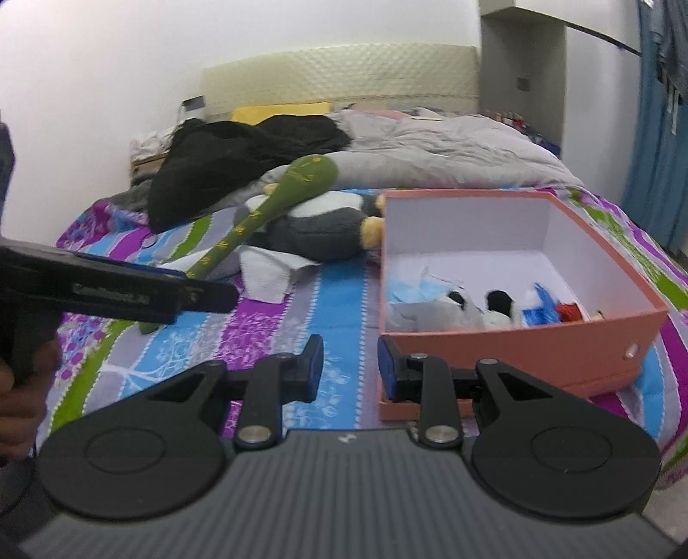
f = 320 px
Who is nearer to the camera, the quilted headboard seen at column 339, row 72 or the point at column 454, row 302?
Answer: Closer: the point at column 454, row 302
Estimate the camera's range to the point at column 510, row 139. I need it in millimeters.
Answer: Roughly 1071 millimeters from the viewpoint.
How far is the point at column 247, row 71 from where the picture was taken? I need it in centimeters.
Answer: Estimated at 170.5 centimeters.
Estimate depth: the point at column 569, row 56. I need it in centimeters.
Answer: The camera is 120.1 centimeters from the point at column 569, row 56.
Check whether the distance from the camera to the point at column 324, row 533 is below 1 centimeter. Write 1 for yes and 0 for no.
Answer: 0
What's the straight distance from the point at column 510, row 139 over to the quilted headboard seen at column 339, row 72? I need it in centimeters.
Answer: Roughly 118.5 centimeters in a straight line.
